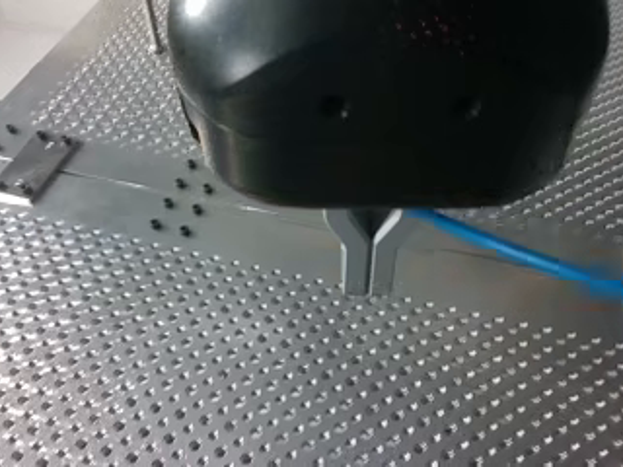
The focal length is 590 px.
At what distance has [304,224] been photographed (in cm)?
58.0

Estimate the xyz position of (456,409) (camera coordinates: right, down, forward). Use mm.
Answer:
(112, 136, 450)

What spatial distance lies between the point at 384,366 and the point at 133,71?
49.9 centimetres

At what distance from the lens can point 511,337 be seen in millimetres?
493

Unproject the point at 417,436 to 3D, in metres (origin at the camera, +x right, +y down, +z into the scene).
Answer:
(0.079, 0.152, 0.435)

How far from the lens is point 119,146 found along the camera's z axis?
0.655 metres

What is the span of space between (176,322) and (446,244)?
26.0 centimetres

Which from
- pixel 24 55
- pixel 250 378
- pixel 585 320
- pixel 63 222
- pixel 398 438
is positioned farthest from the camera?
pixel 24 55

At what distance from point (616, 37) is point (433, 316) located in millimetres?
546

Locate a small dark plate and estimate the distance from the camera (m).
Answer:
(30, 166), 0.625 m

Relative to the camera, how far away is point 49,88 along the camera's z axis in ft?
2.377

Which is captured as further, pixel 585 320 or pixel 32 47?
pixel 32 47

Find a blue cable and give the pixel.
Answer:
(577, 279)

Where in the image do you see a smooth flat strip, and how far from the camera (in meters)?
[113,183], 0.616 meters

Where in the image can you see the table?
(146, 370)

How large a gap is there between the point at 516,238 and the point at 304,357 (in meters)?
0.242

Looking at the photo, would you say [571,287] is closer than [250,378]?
No

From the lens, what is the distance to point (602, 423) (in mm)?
441

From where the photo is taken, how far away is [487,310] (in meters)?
0.512

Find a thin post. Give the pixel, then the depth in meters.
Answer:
[152, 28], 0.754 meters

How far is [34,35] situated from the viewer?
2.029 meters

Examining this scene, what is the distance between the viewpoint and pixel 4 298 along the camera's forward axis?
0.521 meters
